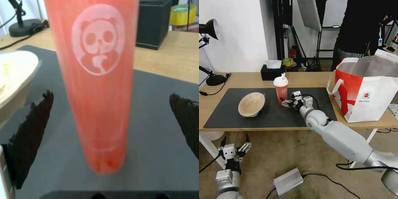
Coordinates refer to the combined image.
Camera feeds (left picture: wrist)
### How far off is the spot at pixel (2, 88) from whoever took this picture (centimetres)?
Approx. 24.5 centimeters

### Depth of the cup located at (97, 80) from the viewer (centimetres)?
Approx. 10.1 centimeters

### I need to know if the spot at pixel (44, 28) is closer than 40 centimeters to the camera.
No

